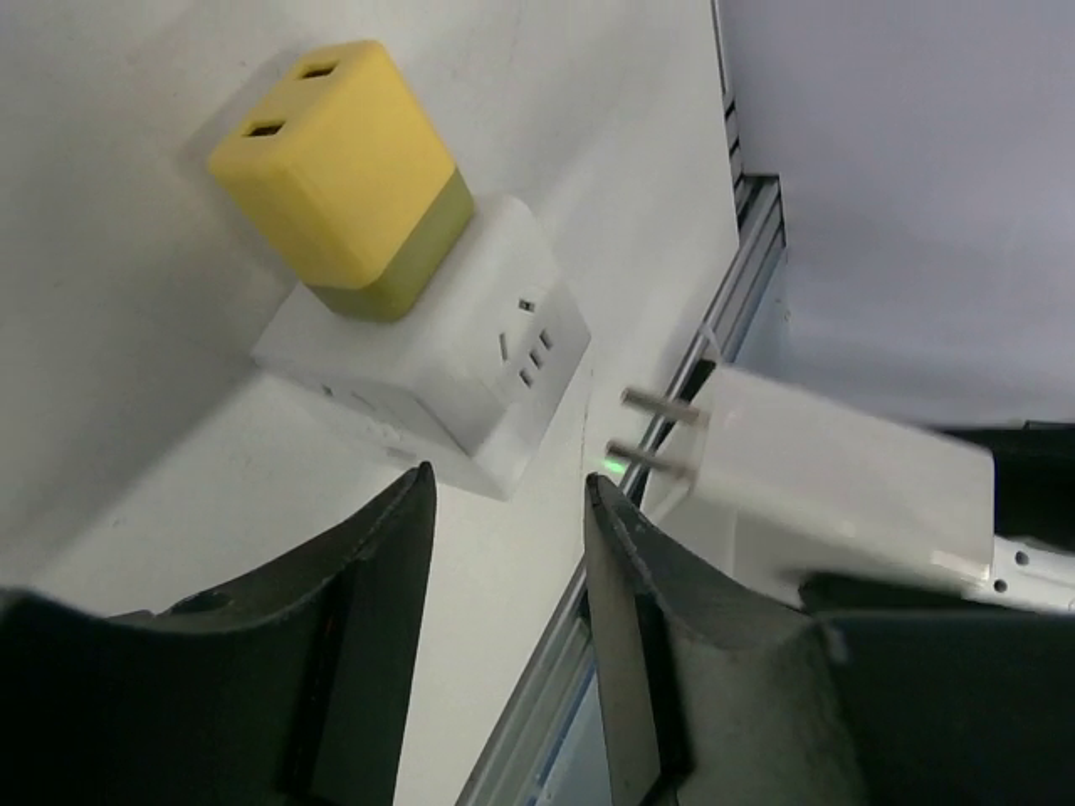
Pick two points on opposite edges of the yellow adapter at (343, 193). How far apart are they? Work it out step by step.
Real size ≈ 4.2 cm
Edges: (278, 249), (429, 121)
Apparent size = √((429 - 278)² + (249 - 121)²) = 198 px
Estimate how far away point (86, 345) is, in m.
0.139
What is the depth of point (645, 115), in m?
0.335
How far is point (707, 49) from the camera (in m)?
0.385
